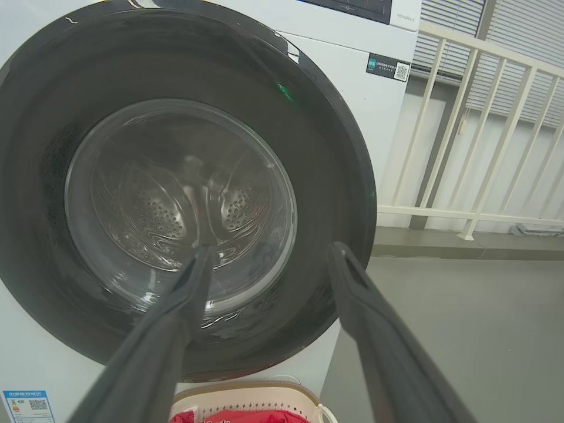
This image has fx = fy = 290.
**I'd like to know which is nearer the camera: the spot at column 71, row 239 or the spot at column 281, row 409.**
spot at column 71, row 239

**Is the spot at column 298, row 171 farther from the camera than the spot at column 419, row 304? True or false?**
False

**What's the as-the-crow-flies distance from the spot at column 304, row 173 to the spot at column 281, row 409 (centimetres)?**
45.1

